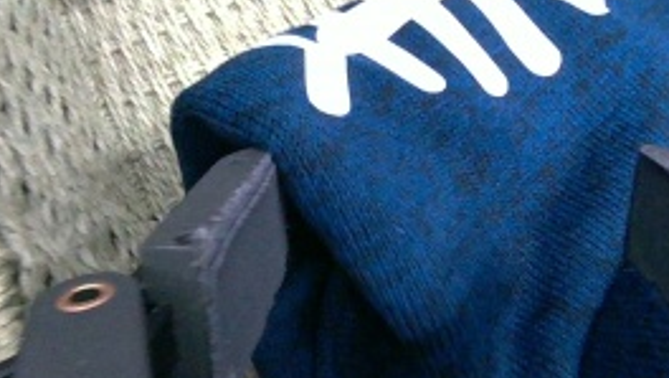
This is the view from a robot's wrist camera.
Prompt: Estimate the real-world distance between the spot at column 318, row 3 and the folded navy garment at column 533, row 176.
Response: 16.3 cm

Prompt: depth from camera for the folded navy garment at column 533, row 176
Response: 12.4 cm

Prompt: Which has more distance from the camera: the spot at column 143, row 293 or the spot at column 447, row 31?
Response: The spot at column 447, row 31

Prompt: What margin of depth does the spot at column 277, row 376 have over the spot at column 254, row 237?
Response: 6.1 cm

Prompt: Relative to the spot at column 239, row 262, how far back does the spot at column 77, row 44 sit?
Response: 17.0 cm

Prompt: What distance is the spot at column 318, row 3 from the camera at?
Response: 25.4 cm

